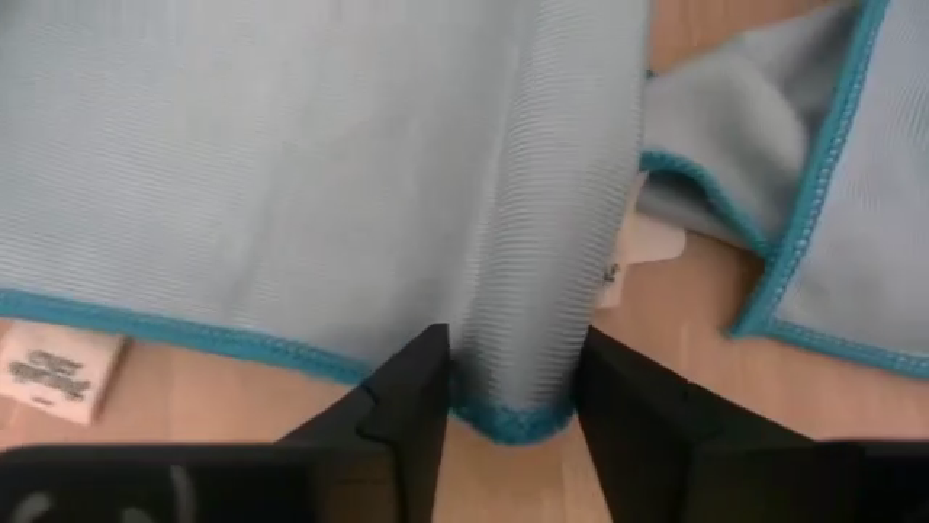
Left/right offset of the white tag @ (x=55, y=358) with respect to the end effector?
left by 11.3 centimeters

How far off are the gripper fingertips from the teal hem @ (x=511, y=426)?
around 1.9 centimeters

